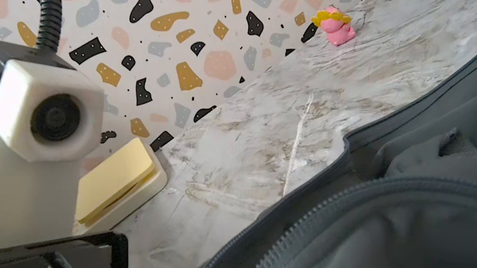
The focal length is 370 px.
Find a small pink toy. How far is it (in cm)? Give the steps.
Position in the image: (333, 23)
Edge pixels: (323, 10), (349, 40)
Span in the image = sqrt((349 - 323)^2 + (40 - 10)^2) = 40 px
Real span ≈ 5.9 cm
Distance from the camera = focal length * real span / span in the image = 370 * 5.9 / 40 = 54.6 cm
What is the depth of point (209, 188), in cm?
46.1
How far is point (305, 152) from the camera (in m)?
0.419
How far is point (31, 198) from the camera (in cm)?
15.7
